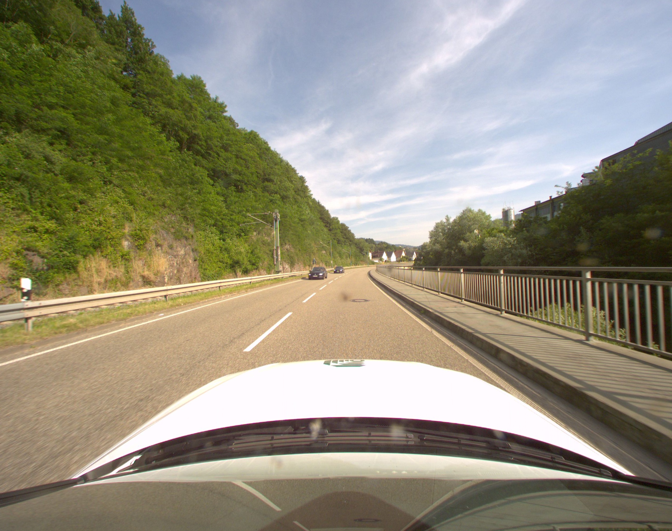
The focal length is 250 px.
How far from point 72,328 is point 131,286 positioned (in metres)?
14.4

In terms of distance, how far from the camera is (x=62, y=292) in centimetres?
1346

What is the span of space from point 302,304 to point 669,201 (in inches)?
1353

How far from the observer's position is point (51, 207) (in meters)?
14.0

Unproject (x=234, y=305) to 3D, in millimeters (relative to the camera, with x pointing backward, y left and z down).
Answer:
(-9824, 4140, 1612)

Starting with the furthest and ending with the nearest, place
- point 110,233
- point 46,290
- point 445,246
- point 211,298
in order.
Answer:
point 445,246 → point 110,233 → point 46,290 → point 211,298

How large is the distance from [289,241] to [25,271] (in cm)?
4401

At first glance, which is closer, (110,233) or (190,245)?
(110,233)

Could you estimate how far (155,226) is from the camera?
2091 centimetres

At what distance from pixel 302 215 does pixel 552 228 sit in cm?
5946

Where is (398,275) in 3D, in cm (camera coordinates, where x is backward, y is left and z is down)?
(-2066, -473, 96)

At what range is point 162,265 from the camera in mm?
19936

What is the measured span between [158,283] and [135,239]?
11.5ft

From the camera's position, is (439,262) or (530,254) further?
(439,262)

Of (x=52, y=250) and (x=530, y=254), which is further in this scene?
(x=530, y=254)

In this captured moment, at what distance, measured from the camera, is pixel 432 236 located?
210ft

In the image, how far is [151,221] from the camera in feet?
67.6

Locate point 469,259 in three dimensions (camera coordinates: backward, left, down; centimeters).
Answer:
(-4646, -2371, -82)

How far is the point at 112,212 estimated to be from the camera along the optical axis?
17.0 m

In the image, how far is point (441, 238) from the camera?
198 feet

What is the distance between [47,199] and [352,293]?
57.0 ft

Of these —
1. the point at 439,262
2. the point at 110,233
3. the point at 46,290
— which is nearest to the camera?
the point at 46,290

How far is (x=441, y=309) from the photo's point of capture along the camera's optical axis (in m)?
7.49
